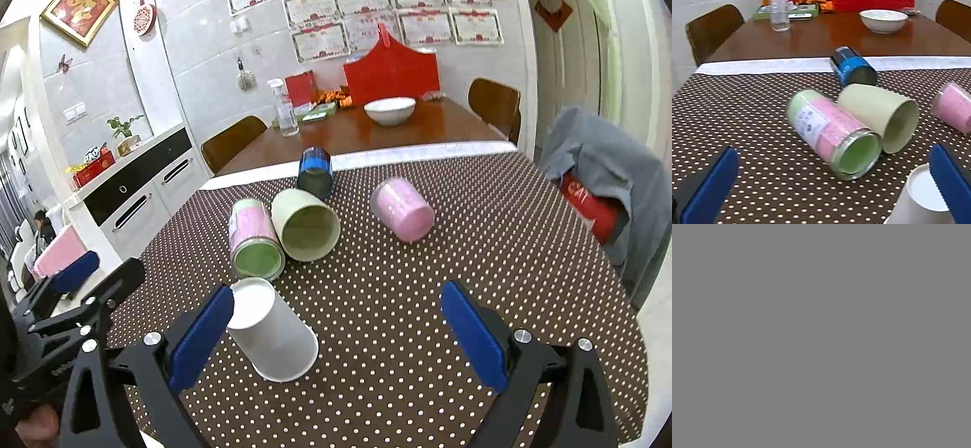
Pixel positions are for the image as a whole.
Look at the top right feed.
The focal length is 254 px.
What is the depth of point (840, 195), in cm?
27.7
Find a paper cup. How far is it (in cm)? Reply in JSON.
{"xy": [917, 218], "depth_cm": 17.0}
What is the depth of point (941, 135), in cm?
36.6
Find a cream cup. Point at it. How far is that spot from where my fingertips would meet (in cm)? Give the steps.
Where the fingertips would meet: pixel (831, 143), depth ≈ 13.1 cm
Cream cup: pixel (882, 115), depth ≈ 31.1 cm
Forward = object depth - fingertip depth = 31.1 - 13.1 = 18.0 cm
Right of the fingertips ≈ 6.3 cm
Down from the fingertips ≈ 1.3 cm
Distance = sqrt(forward^2 + right^2 + down^2) = sqrt(18.0^2 + 6.3^2 + 1.3^2) = 19.1 cm
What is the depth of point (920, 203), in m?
0.167
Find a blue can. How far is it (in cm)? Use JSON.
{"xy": [853, 67], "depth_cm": 45.2}
